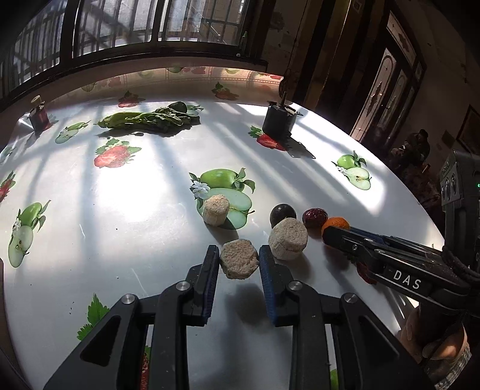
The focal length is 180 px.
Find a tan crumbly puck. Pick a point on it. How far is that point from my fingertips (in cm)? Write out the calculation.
Where the fingertips would meet: at (238, 250), depth: about 13.1 cm
Tan crumbly puck: at (239, 262), depth: about 11.1 cm
Forward = object depth - fingertip depth = 11.1 - 13.1 = -2.0 cm
Right of the fingertips: about 0.0 cm
Down from the fingertips: about 0.3 cm
Distance = sqrt(forward^2 + right^2 + down^2) = sqrt((-2.0)^2 + 0.0^2 + 0.3^2) = 2.0 cm
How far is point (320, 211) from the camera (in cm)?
18.8
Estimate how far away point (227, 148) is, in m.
0.27
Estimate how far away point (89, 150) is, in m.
0.21
